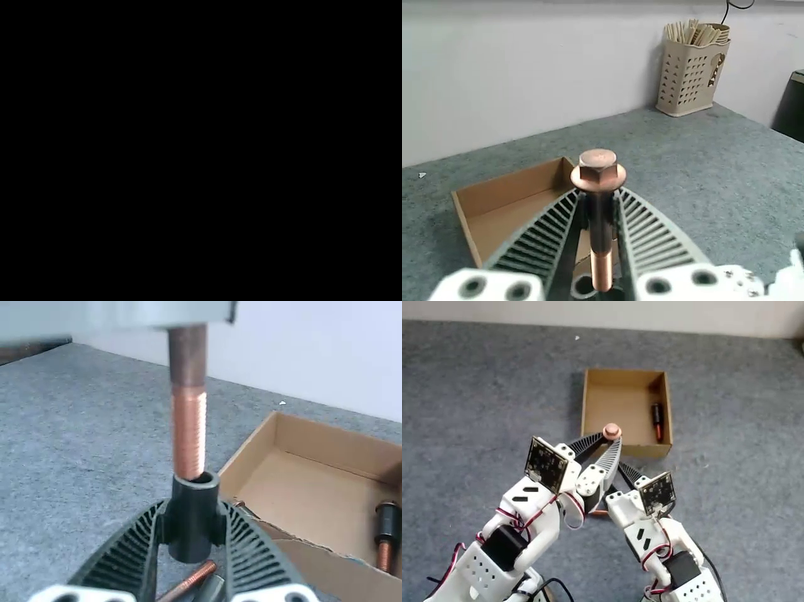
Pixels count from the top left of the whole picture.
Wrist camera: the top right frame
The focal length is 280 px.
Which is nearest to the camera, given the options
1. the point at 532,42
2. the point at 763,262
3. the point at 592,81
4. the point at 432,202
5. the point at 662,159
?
the point at 763,262

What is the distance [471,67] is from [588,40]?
0.671ft

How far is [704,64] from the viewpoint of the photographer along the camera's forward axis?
25.01 inches

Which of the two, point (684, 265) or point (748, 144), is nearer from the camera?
point (684, 265)

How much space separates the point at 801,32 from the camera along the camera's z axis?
966 millimetres

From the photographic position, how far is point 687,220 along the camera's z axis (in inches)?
15.08

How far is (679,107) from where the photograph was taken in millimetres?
655

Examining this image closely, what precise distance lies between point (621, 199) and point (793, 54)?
3.843 ft

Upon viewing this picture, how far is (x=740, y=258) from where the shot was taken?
33.7 cm

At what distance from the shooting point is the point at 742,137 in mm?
600

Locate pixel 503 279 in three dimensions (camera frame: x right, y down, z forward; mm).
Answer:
(-26, 34, 74)

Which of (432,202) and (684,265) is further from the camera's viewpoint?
(432,202)

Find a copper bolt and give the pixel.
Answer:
[598,219]

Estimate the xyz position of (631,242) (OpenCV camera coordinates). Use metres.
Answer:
(0.009, 0.030, 0.092)

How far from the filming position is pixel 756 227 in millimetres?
382

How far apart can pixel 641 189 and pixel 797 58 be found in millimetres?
986

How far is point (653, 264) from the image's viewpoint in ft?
0.274

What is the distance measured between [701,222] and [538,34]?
0.375m
